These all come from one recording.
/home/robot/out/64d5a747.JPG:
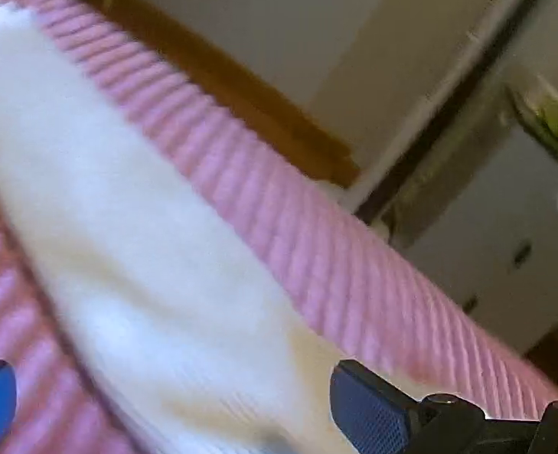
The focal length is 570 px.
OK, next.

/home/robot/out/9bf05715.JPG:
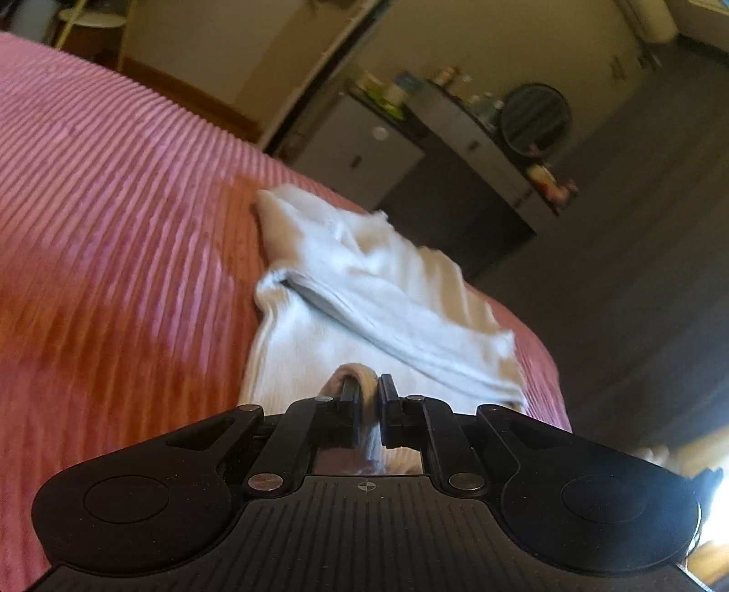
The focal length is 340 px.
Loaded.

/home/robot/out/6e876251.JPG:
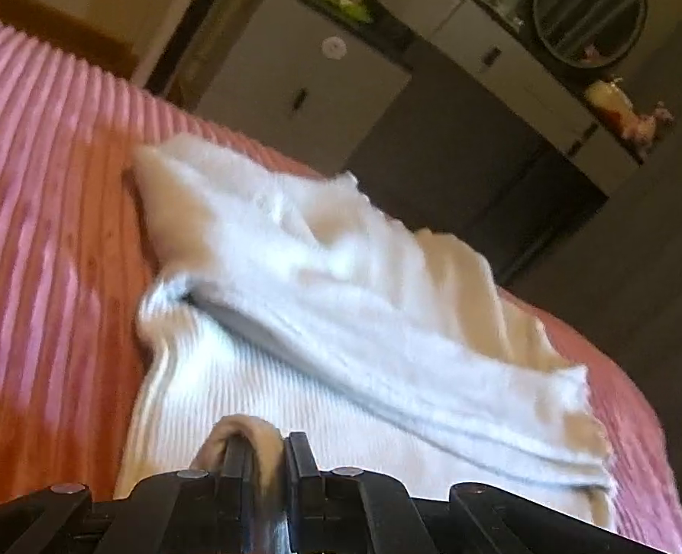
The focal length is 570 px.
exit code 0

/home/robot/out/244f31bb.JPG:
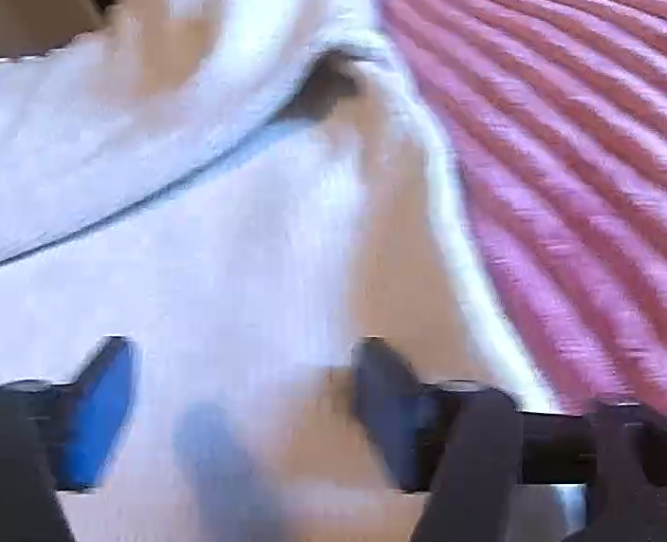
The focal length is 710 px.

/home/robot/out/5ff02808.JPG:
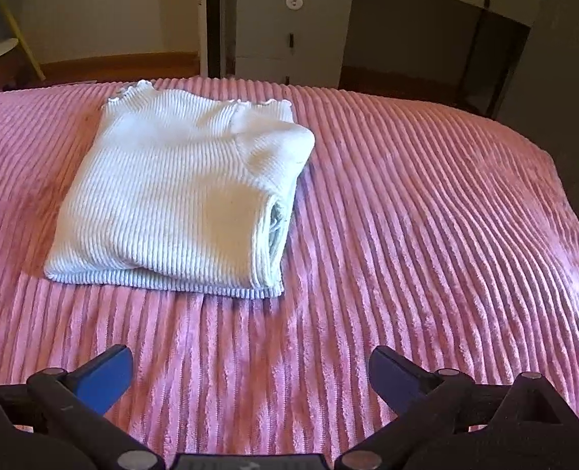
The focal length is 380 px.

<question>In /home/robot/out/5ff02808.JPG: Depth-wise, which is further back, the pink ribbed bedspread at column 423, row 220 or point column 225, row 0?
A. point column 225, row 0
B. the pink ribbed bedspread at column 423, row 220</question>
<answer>A.</answer>
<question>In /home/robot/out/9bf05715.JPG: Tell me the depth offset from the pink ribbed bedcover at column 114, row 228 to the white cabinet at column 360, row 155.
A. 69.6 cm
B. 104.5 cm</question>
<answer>B.</answer>
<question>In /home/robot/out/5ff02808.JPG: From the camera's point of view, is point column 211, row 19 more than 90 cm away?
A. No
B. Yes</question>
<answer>B.</answer>
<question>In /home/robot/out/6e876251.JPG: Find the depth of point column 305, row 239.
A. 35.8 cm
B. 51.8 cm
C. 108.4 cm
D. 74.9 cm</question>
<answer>A.</answer>
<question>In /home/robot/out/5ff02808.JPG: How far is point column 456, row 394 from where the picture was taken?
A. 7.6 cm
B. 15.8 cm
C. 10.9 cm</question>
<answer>A.</answer>
